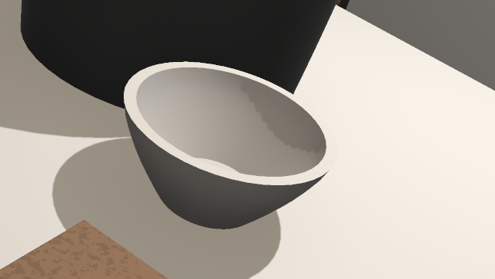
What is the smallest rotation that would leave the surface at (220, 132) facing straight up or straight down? About 58 degrees.
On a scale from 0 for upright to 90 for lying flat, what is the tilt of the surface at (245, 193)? About 20 degrees.
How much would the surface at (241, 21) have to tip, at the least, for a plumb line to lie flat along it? About 3 degrees.
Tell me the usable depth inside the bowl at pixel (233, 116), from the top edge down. About 3.6 centimeters.
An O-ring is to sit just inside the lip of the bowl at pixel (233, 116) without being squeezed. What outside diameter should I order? About 8.0 centimeters.
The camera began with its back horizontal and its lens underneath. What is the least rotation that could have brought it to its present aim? About 60 degrees.
